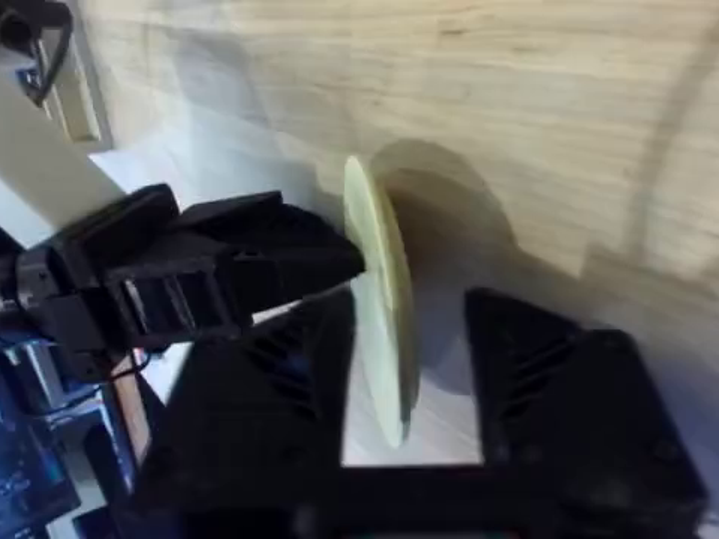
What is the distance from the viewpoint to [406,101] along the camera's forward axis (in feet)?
0.69

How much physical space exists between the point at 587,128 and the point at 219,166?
0.905 ft

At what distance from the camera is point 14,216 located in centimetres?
24.6

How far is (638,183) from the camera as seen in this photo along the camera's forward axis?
14.6cm

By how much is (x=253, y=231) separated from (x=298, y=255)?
4.1 cm

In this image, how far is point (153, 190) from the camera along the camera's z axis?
293 millimetres

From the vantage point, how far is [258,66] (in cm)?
29.4

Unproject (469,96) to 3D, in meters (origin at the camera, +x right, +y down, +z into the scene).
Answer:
(0.038, -0.059, 0.185)

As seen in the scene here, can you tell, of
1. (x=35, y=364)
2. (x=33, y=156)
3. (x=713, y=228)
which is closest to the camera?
(x=713, y=228)

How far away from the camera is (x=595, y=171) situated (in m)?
0.16

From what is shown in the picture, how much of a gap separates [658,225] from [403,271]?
0.07 meters

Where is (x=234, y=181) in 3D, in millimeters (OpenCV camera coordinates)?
(-81, -58, 366)

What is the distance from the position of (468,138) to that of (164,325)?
0.15m

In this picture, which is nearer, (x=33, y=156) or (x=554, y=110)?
(x=554, y=110)

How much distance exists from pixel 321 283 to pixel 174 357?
1.521ft

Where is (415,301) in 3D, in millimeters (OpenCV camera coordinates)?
(26, 15, 246)

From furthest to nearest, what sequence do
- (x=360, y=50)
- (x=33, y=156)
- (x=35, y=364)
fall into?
1. (x=35, y=364)
2. (x=33, y=156)
3. (x=360, y=50)

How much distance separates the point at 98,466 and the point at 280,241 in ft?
9.49

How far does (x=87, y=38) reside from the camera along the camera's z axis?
0.53 metres

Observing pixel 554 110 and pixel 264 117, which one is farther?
pixel 264 117

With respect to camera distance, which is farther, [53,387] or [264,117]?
[53,387]

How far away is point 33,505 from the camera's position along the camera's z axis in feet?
6.25

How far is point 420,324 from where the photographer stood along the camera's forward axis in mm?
249
